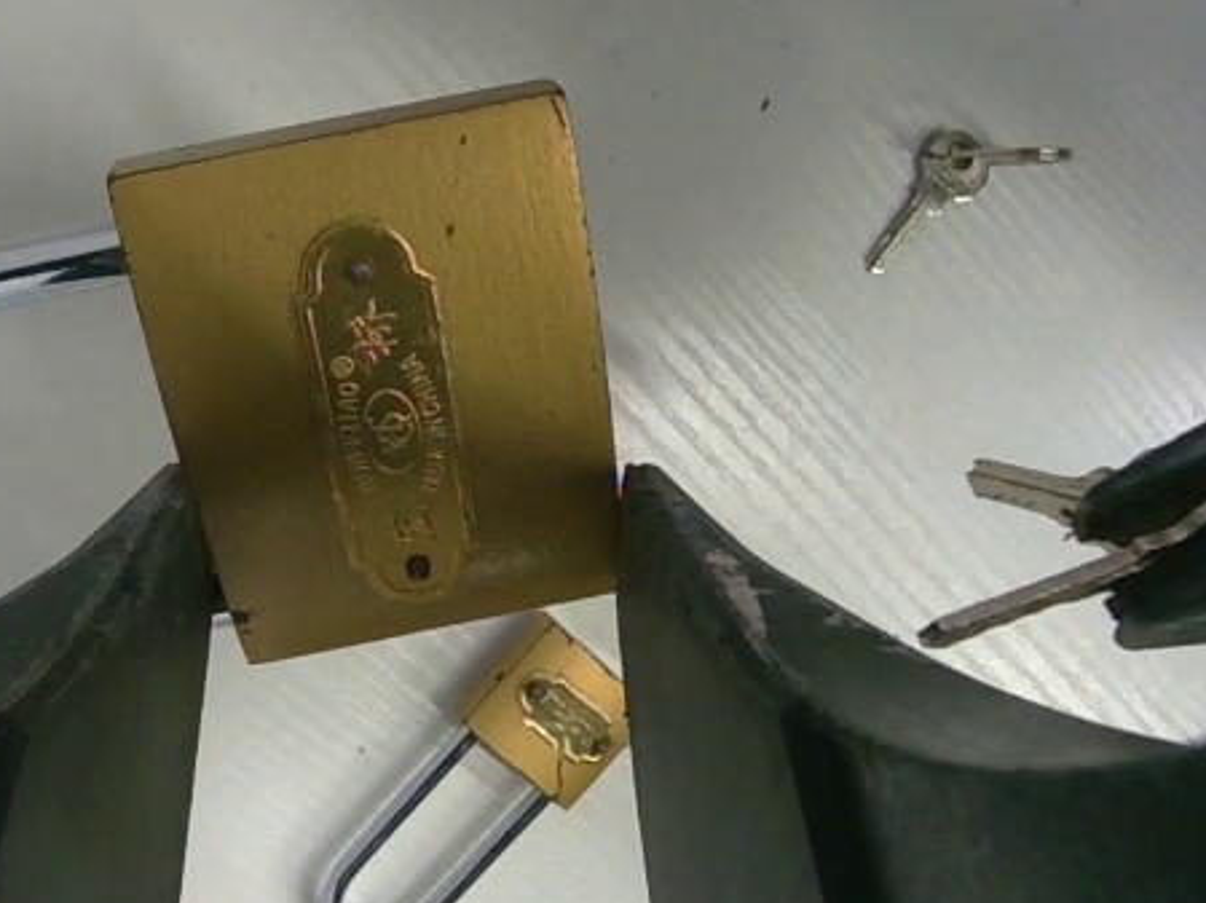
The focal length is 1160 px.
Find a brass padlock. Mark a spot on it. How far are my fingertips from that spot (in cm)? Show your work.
Where the fingertips would meet: at (419, 486), depth ≈ 14.9 cm
Brass padlock: at (355, 250), depth ≈ 12.5 cm
Ahead = object depth − fingertip depth = 12.5 − 14.9 = -2.4 cm
Right of the fingertips ≈ -0.7 cm
Down from the fingertips ≈ -2.8 cm
Distance = √(ahead² + right² + down²) = √((-2.4)² + (-0.7)² + (-2.8)²) = 3.8 cm
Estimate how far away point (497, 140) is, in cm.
12.4
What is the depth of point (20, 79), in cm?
19.6
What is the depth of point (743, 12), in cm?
22.3
